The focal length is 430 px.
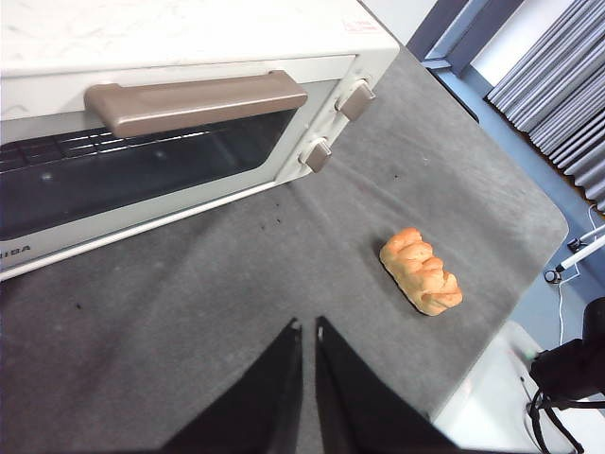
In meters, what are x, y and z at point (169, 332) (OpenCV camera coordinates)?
(-0.113, 0.085, 0.349)

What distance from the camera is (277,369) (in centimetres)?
9.0

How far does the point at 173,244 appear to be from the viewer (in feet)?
1.30

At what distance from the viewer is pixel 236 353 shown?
0.37 metres

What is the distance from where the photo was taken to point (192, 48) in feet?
0.75

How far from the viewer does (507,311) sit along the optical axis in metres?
0.59

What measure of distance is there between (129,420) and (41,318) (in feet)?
0.32

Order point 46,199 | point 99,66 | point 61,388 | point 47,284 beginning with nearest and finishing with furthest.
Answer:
point 99,66 → point 46,199 → point 61,388 → point 47,284

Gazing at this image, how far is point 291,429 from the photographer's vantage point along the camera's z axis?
3.79 inches

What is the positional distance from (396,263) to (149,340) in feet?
0.93

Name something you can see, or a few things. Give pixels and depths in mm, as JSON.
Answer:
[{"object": "oven", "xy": [171, 105], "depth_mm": 215}, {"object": "bread", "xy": [423, 270], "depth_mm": 483}]

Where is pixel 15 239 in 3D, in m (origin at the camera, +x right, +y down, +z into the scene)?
(-0.182, 0.008, 0.267)

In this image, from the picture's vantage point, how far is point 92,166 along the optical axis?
258 mm

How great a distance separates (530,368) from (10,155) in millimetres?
570

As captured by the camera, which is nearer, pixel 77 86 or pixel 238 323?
pixel 77 86

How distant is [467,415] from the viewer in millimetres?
450

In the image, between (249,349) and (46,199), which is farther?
(249,349)

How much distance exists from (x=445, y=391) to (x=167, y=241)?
32.4 cm
